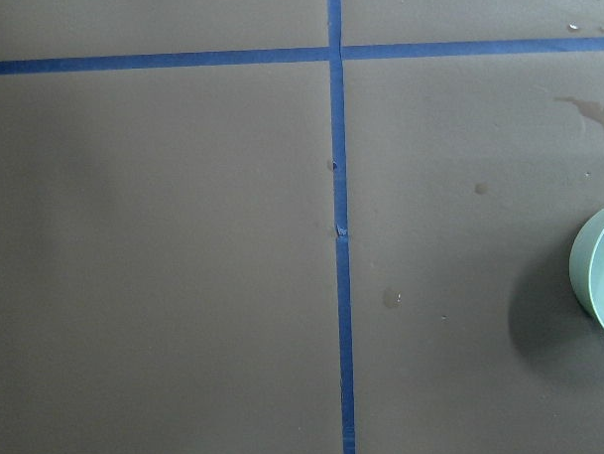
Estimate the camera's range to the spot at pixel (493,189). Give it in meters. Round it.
0.35 m
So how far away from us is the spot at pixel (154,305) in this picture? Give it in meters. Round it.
0.35 m
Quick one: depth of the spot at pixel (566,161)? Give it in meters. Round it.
0.35 m
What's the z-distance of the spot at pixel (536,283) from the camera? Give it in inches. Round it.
14 in
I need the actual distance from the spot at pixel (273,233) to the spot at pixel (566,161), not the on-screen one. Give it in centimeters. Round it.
23 cm
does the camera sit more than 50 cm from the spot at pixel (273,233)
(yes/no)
no
